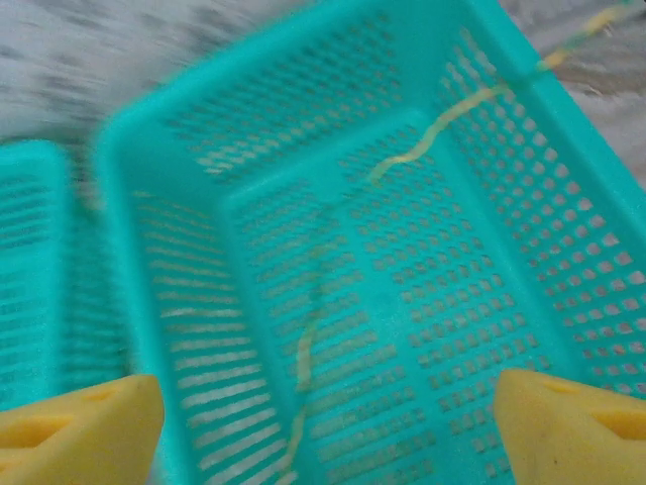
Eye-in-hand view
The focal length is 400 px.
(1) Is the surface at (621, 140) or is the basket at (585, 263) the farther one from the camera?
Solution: the surface at (621, 140)
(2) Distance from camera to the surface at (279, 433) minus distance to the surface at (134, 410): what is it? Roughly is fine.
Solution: 0.19 m
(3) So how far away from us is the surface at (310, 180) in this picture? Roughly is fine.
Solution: 0.33 m
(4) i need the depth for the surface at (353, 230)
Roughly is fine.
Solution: 0.31 m
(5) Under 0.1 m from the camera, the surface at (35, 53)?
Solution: no
